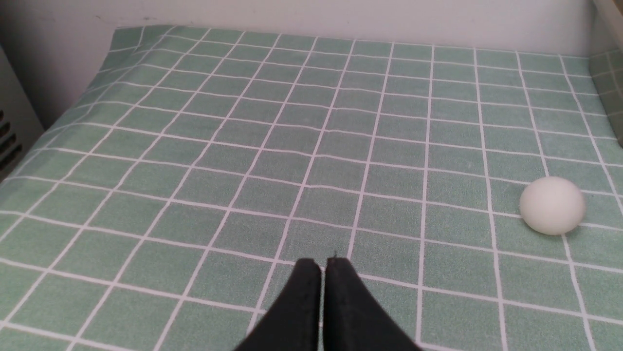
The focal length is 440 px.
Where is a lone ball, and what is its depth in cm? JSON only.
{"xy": [552, 205], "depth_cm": 28.1}
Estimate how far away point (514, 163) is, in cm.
35.0
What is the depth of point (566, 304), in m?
0.257
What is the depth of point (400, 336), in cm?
7.9
